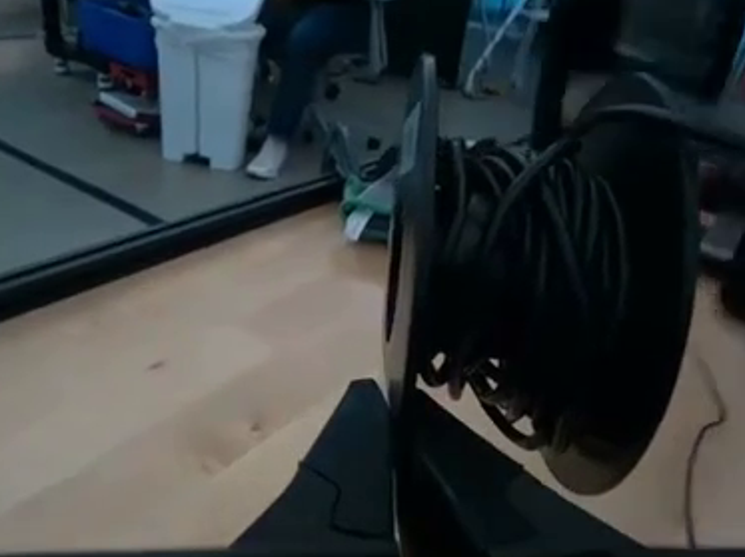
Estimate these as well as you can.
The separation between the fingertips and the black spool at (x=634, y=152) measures 63 mm.
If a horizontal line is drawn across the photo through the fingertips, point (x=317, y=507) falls below it.
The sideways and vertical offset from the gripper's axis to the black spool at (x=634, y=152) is 42 mm right and 42 mm up.
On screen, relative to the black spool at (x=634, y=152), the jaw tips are lower.
